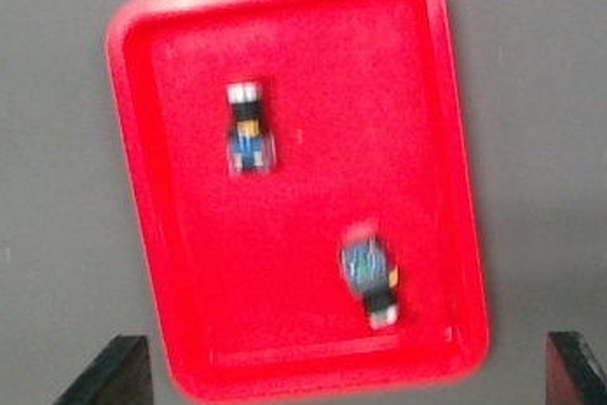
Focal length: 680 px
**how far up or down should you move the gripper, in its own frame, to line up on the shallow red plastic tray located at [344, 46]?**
9.0 cm up

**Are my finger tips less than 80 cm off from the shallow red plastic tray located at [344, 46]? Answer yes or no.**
yes

